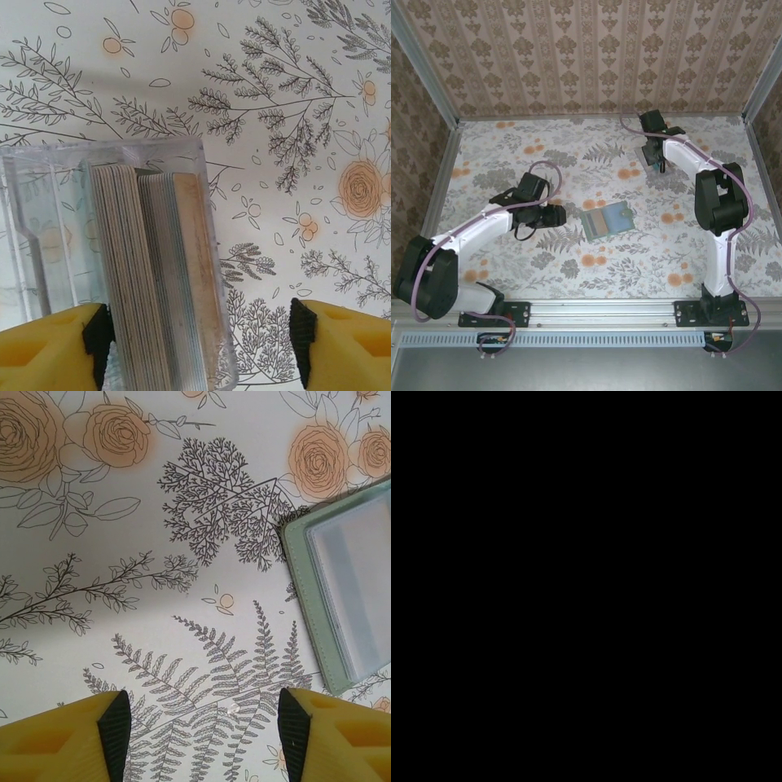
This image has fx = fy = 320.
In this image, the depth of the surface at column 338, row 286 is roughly 207 millimeters.
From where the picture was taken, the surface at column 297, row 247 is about 196 millimeters away.
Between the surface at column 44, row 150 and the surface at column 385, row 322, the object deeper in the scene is the surface at column 44, row 150.
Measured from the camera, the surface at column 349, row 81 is 215 millimeters away.
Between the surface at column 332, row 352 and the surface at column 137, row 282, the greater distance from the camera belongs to the surface at column 137, row 282.
